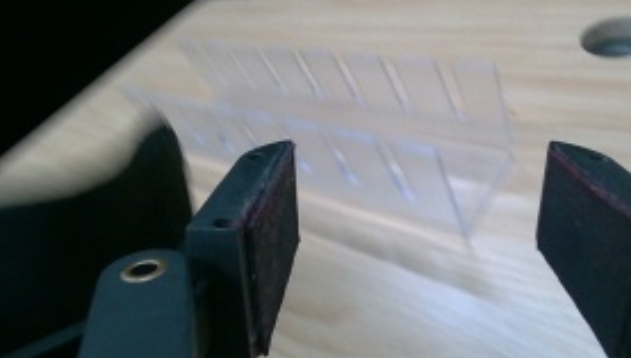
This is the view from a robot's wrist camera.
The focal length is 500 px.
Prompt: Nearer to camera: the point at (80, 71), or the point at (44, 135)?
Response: The point at (44, 135)

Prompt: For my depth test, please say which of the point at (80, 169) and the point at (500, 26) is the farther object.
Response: The point at (80, 169)

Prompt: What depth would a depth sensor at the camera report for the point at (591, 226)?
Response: 0.076m

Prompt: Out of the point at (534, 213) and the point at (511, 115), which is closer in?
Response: The point at (534, 213)

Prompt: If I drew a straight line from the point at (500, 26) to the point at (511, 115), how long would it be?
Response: 0.109m

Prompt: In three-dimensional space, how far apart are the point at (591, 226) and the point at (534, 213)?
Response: 0.189m

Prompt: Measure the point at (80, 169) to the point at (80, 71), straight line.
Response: 0.745m

